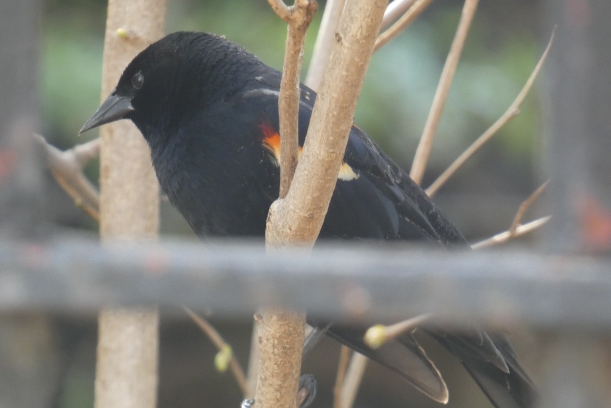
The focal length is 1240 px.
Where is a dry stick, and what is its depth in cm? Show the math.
Pixel: (492, 129)
Edges: (431, 196), (553, 33)
Apparent size = sqrt((553 - 431)**2 + (196 - 33)**2) = 204 px
Physical size ~ 8.5 cm
Distance = focal length * physical size / apparent size = 1240 * 8.5 / 204 = 51.7 cm
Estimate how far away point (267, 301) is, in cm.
28.7
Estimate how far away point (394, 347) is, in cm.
54.8
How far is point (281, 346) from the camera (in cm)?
41.4
